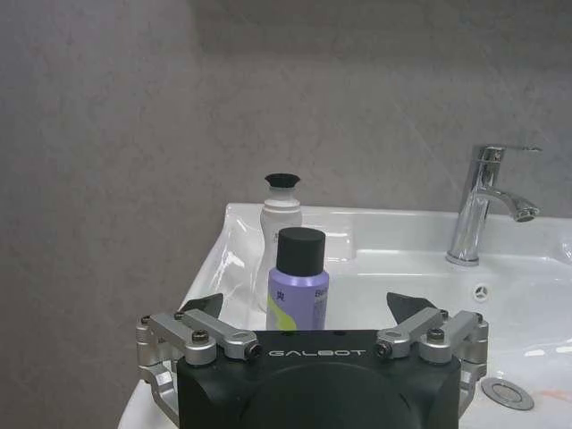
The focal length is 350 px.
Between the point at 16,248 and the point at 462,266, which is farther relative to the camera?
the point at 16,248

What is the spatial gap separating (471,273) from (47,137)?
71.0 cm

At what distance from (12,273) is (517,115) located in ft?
3.019

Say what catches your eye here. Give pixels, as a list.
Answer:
- black cap [301,252]

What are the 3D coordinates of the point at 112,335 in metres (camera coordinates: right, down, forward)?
(-0.333, 0.220, 0.658)

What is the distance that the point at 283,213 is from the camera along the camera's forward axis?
13.63 inches

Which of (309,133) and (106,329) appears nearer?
(309,133)

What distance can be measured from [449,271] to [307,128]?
319 mm

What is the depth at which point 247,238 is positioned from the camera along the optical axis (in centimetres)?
56.4

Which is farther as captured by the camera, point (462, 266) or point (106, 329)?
point (106, 329)

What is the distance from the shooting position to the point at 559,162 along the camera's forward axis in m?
0.611

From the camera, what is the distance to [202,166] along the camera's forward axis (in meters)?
0.588

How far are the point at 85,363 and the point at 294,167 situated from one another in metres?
0.548

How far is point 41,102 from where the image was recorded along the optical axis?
0.556m

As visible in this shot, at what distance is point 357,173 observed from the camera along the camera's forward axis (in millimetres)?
600

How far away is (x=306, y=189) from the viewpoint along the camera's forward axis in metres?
0.603

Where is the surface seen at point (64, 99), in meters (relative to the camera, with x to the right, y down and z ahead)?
(-0.358, -0.191, 0.557)

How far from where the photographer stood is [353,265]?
21.31 inches
